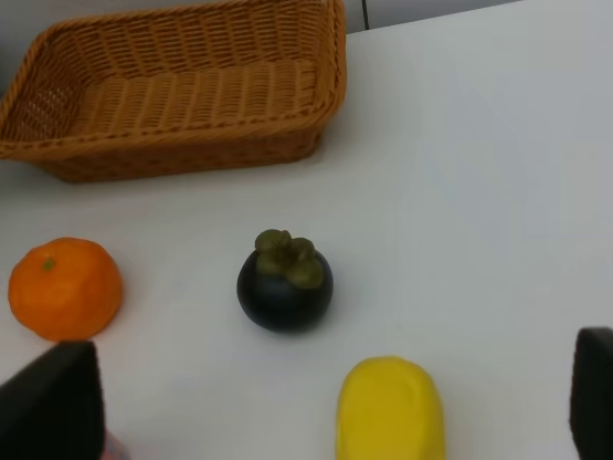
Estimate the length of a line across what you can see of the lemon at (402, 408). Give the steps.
True size ≈ 5.3 cm
Edges: (337, 408), (442, 408)
Size in the image = 442 - 337 = 105 px
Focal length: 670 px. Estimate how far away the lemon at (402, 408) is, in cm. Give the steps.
Distance = focal length × true size / size in the image = 670 × 5.3 / 105 = 33.8 cm
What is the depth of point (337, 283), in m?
0.467
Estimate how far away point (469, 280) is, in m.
0.454
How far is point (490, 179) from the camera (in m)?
0.517
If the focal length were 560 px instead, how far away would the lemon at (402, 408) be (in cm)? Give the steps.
Distance = focal length × true size / size in the image = 560 × 5.3 / 105 = 28.3 cm
